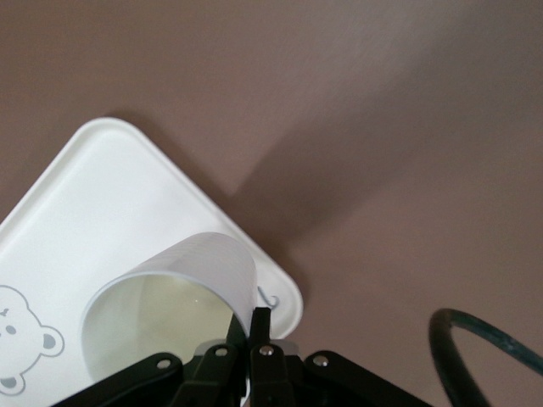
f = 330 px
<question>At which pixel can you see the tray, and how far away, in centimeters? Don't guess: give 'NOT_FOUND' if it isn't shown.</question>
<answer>(x=102, y=195), 25.5cm</answer>
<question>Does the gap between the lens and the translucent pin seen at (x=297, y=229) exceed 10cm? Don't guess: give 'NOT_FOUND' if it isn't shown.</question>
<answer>NOT_FOUND</answer>
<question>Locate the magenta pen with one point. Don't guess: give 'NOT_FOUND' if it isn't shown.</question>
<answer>NOT_FOUND</answer>
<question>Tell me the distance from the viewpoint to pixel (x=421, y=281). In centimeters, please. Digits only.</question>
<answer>25.8</answer>
